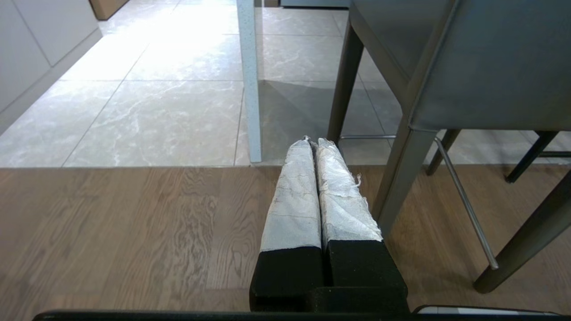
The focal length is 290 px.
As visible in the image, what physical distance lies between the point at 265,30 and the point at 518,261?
1858mm

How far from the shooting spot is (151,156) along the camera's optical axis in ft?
3.59

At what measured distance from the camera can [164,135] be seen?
1.18 m

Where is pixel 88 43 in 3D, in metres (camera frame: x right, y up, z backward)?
(-1.175, 0.706, -1.699)

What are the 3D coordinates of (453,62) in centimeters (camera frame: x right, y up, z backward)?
(18.1, 10.9, -31.2)

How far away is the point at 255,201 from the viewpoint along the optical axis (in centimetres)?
95.8

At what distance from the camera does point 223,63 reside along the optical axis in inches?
63.90

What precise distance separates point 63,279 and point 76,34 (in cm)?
144.7

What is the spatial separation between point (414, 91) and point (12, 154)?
4.622 ft

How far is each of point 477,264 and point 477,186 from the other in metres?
0.33

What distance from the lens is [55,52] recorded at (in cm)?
143.7

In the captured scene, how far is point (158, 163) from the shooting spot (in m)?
1.07

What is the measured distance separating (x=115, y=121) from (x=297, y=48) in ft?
3.61

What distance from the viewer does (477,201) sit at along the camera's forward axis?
0.99m

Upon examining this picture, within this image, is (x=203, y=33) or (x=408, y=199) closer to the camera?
(x=408, y=199)

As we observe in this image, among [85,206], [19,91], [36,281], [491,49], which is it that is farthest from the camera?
[19,91]

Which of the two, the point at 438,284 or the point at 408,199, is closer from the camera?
the point at 438,284

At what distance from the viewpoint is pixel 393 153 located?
449 millimetres

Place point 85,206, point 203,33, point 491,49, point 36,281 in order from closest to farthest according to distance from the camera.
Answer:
point 491,49, point 36,281, point 85,206, point 203,33

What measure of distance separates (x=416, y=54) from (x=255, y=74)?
1.604ft

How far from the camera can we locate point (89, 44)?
67.27 inches

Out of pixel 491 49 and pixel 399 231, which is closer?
pixel 491 49

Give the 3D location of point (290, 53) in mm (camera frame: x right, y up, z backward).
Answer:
(22, 649, -1724)
